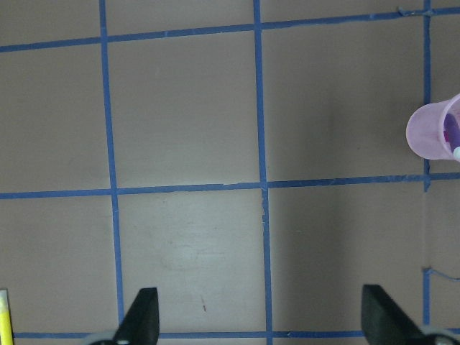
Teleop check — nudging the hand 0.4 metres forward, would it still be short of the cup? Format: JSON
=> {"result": false}
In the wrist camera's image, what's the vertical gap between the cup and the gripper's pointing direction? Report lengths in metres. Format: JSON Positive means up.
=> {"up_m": 0.074}
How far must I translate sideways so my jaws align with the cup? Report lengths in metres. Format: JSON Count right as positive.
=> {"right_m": 0.239}
